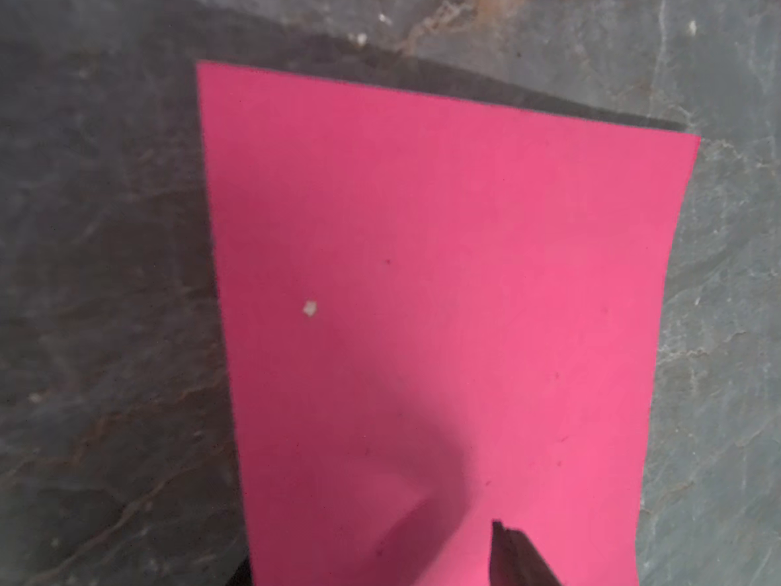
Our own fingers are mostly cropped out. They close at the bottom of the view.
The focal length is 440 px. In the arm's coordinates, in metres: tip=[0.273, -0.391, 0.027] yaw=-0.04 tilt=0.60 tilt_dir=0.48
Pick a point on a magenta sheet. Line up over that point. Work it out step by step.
Magenta sheet: at (444, 242)
Where the gripper would land: (362, 537)
Offset right in the image ≈ 0.021 m
Offset up in the image ≈ 0.063 m
Image right, in the arm's axes = (cos(yaw), sin(yaw)) = (cos(-0.04), sin(-0.04)) = (0.999, -0.040)
Image up, in the arm's axes = (-sin(yaw), cos(yaw)) = (0.040, 0.999)
Move = offset right × image right + offset up × image up = 0.021 × (0.999, -0.040) + 0.063 × (0.040, 0.999) = (0.023, 0.062) m
New position = tip + move = (0.273, -0.391) + (0.023, 0.062) = (0.296, -0.329) m
Distance to move = √(0.023² + 0.062²) = 0.066 m
Lined up to begin with (within 0.02 m)? 0.066 ≥ 0.02, so no
